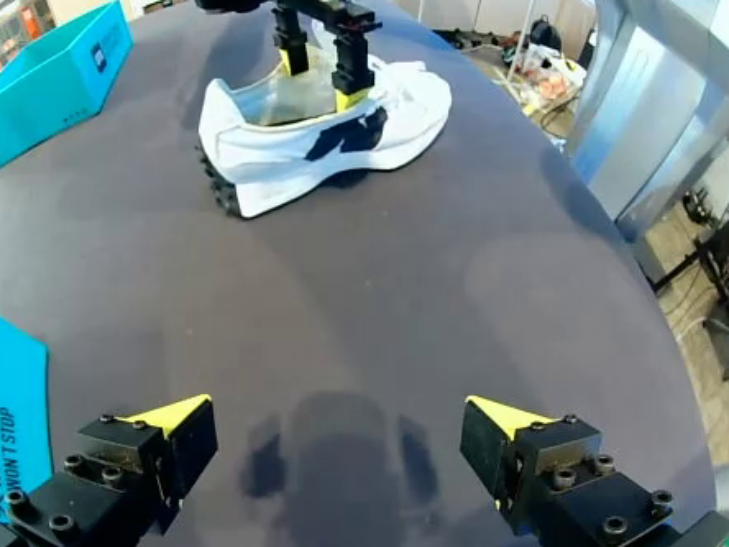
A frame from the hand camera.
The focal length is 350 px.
Find the real distance, not the image one, between pixel x=416, y=58 and pixel x=514, y=156. Reply in plain English. 26.2 centimetres
is the camera less than 60 centimetres away from pixel x=483, y=345
Yes or no? yes
How far away does pixel x=416, y=58 sit from the point where this was shot? Reply in plain English. Its depth is about 49.7 centimetres.
is pixel x=514, y=156 closer than 30 centimetres to the camera
Yes or no? no
Determine whether pixel x=166, y=105 is positioned at a distance of less than 23 centimetres from the camera. Yes or no? no
Tell me how far into the scene pixel x=467, y=508 sits, measured from the camera. Reply in plain English. Around 20.3 centimetres.
Quick one: depth of pixel x=91, y=55? Reply in plain English. Estimated at 36.3 centimetres.
